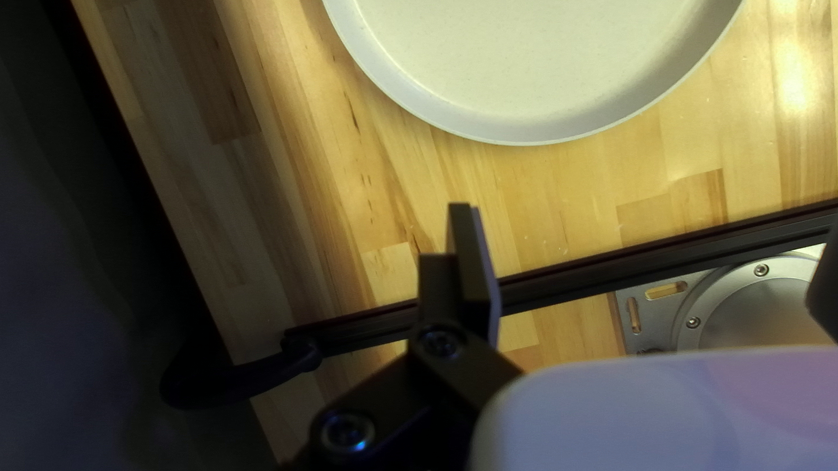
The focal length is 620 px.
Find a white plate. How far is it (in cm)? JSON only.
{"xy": [527, 10], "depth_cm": 36.0}
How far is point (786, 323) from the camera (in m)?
0.358
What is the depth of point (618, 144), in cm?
39.1
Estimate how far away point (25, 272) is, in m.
0.399
